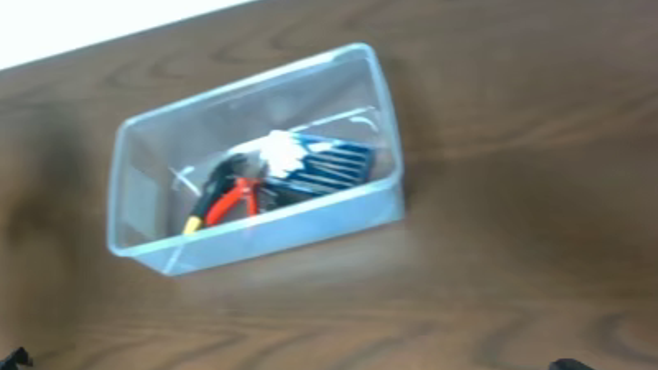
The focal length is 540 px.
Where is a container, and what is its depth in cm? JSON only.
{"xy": [321, 96], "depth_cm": 63.7}
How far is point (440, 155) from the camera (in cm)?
58.8
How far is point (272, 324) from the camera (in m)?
0.566
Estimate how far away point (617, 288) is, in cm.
46.4
